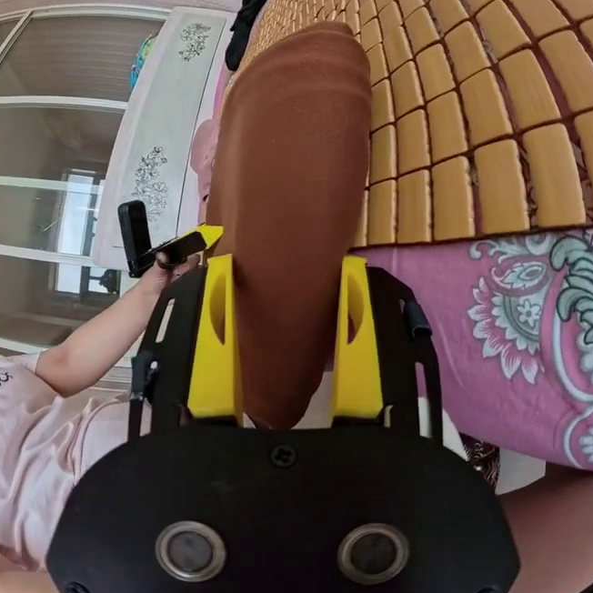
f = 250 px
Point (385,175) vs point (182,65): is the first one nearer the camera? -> Yes.
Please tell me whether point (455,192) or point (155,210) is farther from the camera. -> It's point (155,210).
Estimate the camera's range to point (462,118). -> I'd say 10.0 cm.
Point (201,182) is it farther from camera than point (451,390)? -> Yes.
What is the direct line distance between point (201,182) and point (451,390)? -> Looks like 107.2 cm.
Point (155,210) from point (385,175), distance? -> About 144.0 cm, straight-line.
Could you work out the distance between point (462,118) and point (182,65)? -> Close to 196.1 cm.
